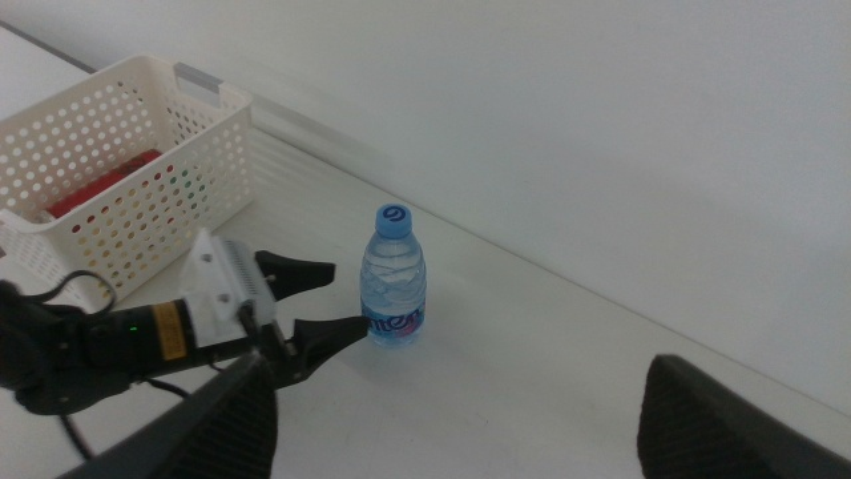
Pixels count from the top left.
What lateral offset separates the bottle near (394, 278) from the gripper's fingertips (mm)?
Left 35 millimetres
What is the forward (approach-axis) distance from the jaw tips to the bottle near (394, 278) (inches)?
15.7 inches
